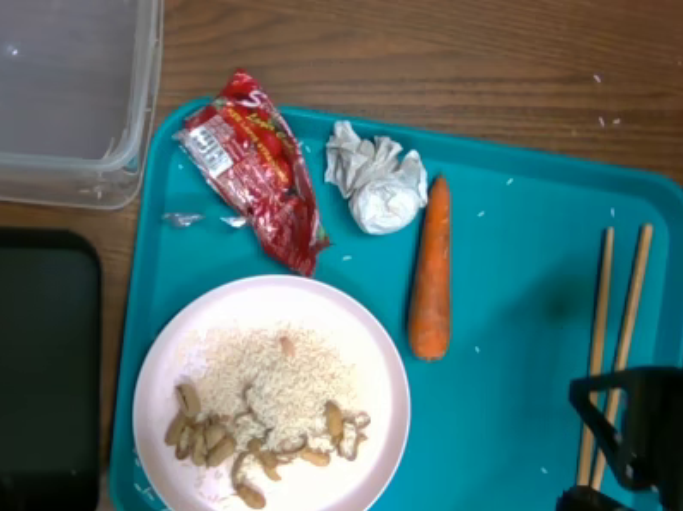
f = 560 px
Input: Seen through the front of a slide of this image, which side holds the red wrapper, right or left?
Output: Left
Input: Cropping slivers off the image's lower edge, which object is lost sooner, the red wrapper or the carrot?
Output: The carrot
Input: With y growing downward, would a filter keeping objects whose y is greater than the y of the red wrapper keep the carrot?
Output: Yes
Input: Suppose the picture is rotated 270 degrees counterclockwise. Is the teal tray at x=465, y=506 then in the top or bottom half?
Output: Bottom
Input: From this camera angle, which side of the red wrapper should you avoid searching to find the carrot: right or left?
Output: Left
